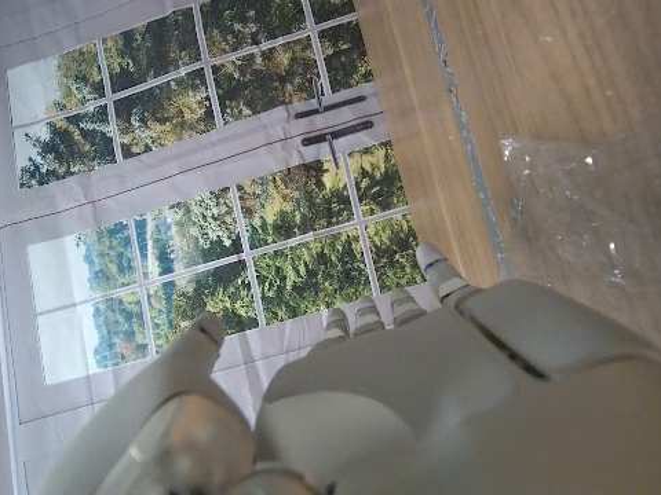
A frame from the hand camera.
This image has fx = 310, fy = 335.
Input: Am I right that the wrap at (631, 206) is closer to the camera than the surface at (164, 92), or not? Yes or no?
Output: Yes
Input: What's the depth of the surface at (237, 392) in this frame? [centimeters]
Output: 50.0 centimeters
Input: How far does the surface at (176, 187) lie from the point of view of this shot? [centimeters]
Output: 54.0 centimeters
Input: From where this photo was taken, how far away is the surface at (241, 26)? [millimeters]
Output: 564 millimeters
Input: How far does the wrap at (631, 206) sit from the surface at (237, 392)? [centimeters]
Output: 52.1 centimeters
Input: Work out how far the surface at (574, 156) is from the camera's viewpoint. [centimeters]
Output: 14.8 centimeters
